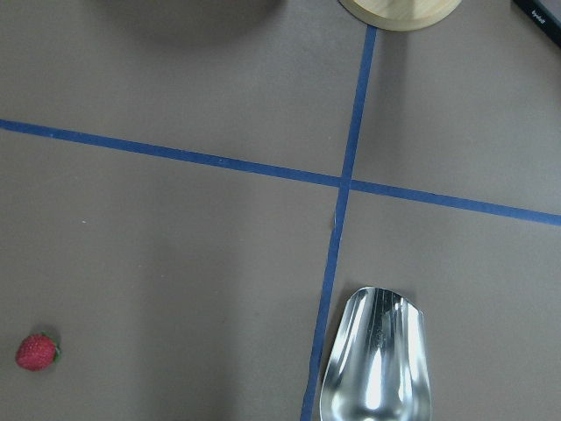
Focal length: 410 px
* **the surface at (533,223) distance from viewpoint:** 40.0 cm
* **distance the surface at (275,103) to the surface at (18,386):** 36.6 cm
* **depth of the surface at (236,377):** 38.8 cm
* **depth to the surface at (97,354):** 38.5 cm
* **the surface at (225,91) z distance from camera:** 39.8 cm
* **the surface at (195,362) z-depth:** 38.7 cm
